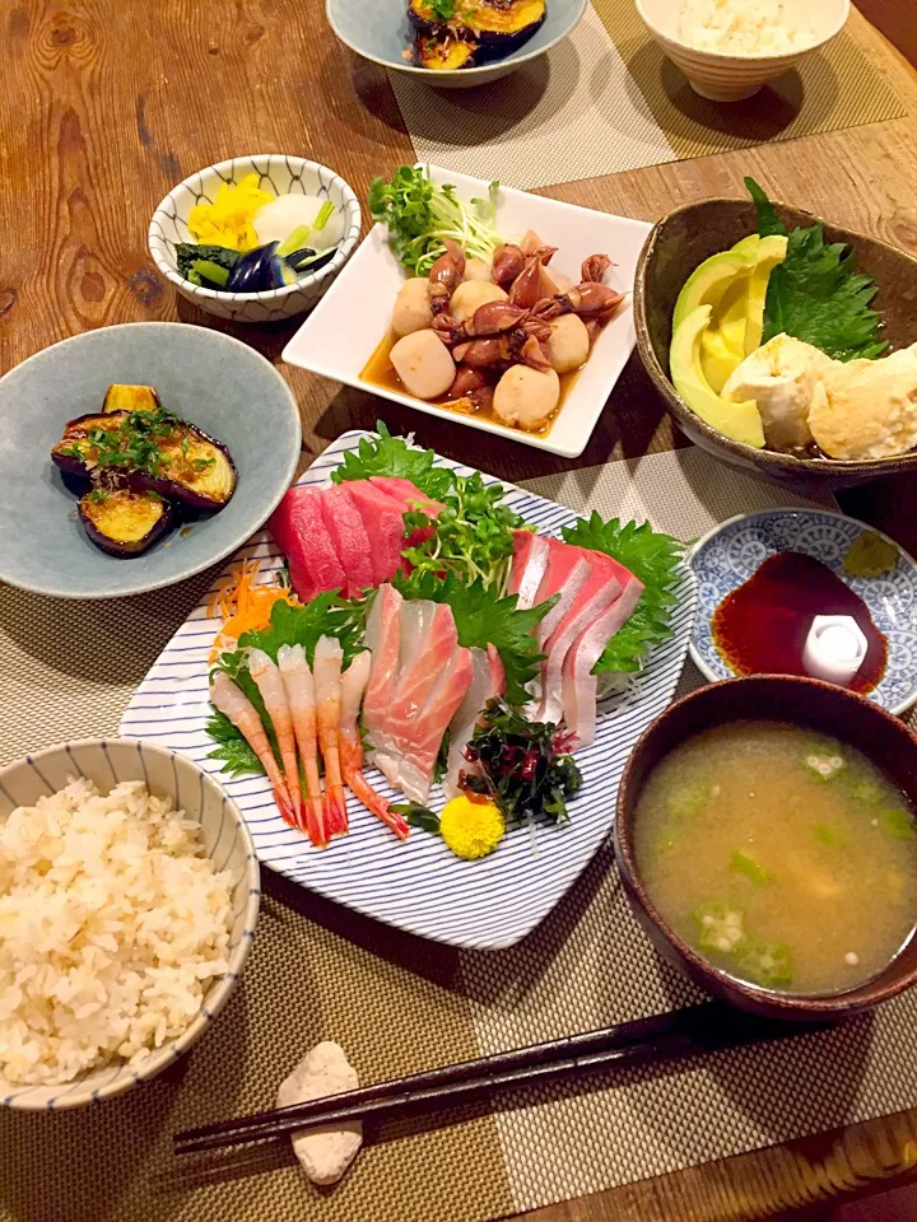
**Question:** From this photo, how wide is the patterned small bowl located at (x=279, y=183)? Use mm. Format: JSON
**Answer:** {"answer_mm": 96}

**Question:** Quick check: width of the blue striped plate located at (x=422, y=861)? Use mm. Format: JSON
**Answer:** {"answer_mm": 169}

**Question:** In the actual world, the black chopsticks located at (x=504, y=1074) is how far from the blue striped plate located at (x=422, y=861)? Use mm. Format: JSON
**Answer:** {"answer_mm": 74}

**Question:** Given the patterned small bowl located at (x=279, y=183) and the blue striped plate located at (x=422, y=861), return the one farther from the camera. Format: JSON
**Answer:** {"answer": "patterned small bowl"}

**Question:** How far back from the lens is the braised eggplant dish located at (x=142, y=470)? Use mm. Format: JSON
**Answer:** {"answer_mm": 461}

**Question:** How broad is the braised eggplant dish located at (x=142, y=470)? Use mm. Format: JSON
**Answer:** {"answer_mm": 70}

